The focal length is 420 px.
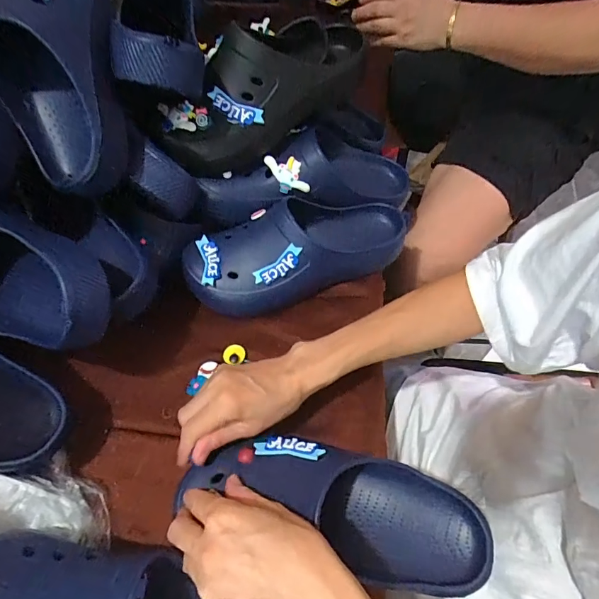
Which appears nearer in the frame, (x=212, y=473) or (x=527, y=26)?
(x=212, y=473)

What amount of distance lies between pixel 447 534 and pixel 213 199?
1.387 ft

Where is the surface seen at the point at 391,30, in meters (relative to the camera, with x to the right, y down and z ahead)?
(0.138, -0.401, 0.622)

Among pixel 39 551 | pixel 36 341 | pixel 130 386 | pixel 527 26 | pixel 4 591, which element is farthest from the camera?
pixel 527 26

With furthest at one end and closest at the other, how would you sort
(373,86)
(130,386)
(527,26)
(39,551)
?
(373,86), (527,26), (130,386), (39,551)

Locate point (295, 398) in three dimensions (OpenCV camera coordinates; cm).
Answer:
(-0.4, 9.0, 37.9)

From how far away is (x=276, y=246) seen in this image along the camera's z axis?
1.556 ft

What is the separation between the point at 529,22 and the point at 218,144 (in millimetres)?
430

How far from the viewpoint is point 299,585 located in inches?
9.88

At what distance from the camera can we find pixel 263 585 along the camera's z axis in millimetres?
254

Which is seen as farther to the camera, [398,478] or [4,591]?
[398,478]

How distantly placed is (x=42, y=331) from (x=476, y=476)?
455 mm

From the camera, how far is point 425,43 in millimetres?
662

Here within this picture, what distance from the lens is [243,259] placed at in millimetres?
486

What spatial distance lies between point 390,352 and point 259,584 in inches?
8.99

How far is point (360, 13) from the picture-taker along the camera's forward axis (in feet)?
2.067

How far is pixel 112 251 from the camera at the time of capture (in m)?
0.457

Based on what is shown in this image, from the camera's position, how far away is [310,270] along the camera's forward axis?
0.483 m

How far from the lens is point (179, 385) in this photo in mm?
471

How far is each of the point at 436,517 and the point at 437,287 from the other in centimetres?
20.8

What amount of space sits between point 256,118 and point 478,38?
35.9 cm

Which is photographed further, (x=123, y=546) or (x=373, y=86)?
(x=373, y=86)

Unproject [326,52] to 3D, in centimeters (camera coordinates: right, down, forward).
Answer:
(3.4, -31.7, 53.5)
